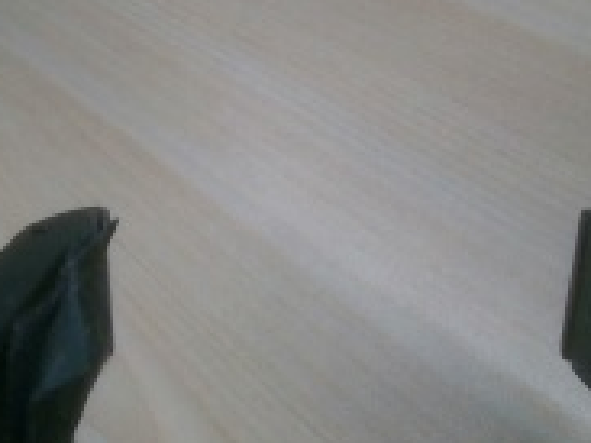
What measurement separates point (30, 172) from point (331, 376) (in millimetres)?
100

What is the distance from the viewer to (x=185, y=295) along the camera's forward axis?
158mm

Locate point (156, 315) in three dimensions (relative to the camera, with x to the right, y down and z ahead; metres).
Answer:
(-0.031, 0.021, 0.157)

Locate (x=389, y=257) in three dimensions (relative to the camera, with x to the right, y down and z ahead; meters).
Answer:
(0.020, 0.008, 0.152)

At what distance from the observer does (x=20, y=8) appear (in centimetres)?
22.1

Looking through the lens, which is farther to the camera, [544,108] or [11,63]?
[11,63]

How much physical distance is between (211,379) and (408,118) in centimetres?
7.6

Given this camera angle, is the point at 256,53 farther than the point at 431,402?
Yes

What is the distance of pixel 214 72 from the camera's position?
189mm

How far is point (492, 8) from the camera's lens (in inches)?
7.06

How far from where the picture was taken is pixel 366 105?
0.173 metres

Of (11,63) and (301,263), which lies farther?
(11,63)

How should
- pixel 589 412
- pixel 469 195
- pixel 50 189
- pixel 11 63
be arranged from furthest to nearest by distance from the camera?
1. pixel 11 63
2. pixel 50 189
3. pixel 469 195
4. pixel 589 412

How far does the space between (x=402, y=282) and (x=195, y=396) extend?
0.160ft

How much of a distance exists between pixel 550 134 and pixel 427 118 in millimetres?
28

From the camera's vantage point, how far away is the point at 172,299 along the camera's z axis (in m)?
0.158

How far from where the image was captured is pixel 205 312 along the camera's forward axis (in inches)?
6.08

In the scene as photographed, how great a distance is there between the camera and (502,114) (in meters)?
0.163

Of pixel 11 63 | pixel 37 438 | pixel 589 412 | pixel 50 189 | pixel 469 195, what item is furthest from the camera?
pixel 11 63

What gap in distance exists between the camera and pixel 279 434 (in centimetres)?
13.8

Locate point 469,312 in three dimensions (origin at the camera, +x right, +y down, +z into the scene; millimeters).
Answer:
(35, 18, 142)

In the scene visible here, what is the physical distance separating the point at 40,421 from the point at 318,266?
0.291 feet

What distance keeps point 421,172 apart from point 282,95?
0.043 m
